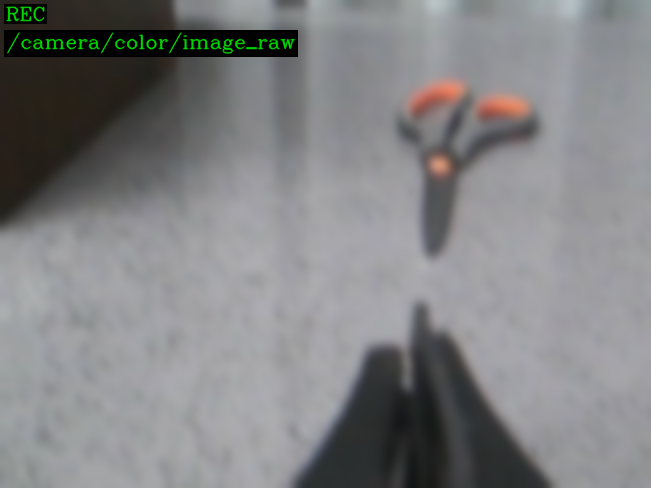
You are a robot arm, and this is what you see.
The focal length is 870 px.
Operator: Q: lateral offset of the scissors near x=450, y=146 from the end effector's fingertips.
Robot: Estimate: 0.021 m to the right.
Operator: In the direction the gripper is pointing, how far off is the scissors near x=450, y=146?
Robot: Around 0.332 m forward.
